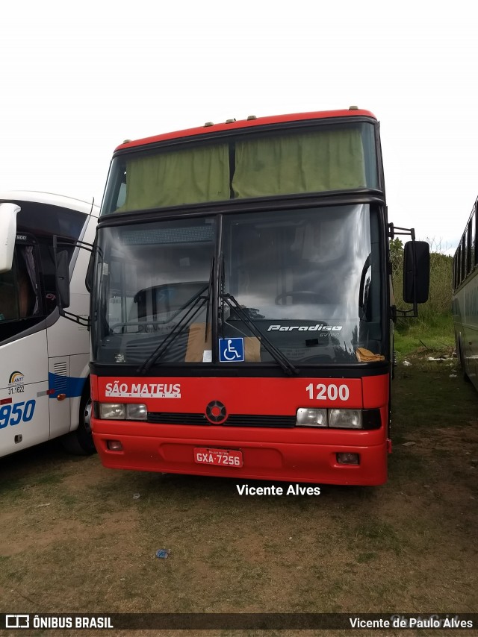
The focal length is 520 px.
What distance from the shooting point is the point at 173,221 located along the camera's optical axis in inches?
175

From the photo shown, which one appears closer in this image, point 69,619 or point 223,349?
point 69,619

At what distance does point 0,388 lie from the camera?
495 cm

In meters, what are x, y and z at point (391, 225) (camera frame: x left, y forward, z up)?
(-1.26, 4.30, 0.77)

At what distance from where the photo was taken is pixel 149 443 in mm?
4352

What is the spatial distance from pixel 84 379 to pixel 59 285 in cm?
179

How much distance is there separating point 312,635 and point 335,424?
4.76 feet

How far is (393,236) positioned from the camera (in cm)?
447

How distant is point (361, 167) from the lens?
4148 mm

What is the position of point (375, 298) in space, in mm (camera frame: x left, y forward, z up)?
(-1038, 3969, 151)

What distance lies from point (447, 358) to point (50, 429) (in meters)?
12.3

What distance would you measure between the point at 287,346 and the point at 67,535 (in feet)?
7.60

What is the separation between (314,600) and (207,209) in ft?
9.73

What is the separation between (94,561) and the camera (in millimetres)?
3727

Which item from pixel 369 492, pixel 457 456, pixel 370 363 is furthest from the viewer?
pixel 457 456

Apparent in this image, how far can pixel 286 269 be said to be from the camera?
415cm

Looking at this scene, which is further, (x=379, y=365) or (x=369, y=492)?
(x=369, y=492)

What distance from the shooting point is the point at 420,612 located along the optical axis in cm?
301

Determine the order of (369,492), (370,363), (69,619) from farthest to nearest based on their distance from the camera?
(369,492), (370,363), (69,619)

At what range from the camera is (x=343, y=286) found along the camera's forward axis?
399 cm

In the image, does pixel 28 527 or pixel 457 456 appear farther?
pixel 457 456

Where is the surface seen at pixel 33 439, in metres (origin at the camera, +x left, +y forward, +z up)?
(2.15, 5.44, -1.27)

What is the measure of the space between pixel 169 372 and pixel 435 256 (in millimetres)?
22085
